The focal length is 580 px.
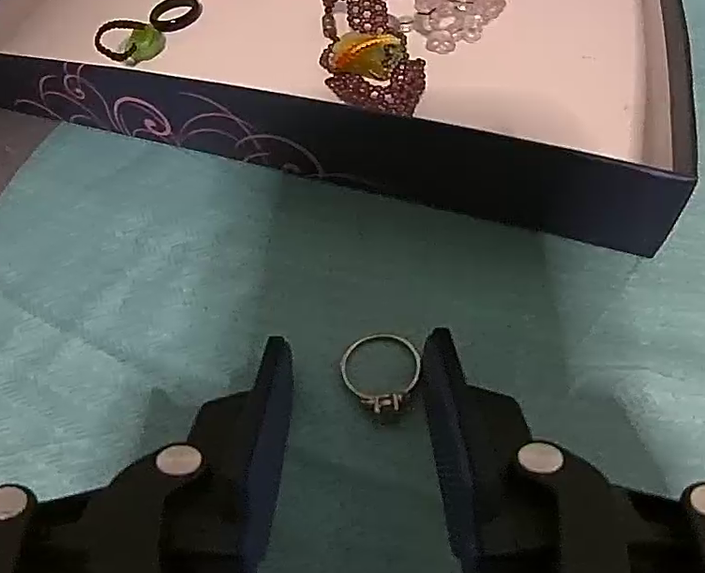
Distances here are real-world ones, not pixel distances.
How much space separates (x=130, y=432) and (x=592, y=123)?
0.16 metres

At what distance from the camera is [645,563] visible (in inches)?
2.63

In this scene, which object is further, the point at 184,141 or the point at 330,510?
the point at 184,141

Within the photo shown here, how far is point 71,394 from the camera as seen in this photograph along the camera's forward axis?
13.1 cm

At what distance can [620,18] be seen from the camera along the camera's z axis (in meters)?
0.19

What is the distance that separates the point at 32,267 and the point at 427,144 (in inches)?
4.69

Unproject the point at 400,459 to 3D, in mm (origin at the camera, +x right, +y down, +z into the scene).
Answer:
(10, 37, 119)

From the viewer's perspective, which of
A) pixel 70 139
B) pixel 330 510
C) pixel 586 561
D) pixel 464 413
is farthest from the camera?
pixel 70 139

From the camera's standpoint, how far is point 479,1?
19.3cm

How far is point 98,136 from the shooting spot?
18.0 centimetres

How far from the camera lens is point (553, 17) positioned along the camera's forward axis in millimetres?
195

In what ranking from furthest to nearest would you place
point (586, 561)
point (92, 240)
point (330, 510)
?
point (92, 240)
point (330, 510)
point (586, 561)

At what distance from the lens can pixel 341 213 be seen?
0.506ft

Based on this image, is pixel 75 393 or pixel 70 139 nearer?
pixel 75 393

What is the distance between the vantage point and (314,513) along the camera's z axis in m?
0.11

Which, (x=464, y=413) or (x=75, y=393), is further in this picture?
(x=75, y=393)

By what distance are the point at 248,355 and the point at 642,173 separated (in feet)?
0.33

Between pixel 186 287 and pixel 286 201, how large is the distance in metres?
0.04

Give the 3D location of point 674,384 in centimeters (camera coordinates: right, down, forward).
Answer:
(7.6, 2.5, 12.0)

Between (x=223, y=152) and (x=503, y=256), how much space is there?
87 millimetres

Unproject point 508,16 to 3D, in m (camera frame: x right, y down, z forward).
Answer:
(0.060, -0.102, 0.197)

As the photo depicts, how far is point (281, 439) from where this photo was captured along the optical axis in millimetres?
101

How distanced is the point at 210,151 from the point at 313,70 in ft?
0.16
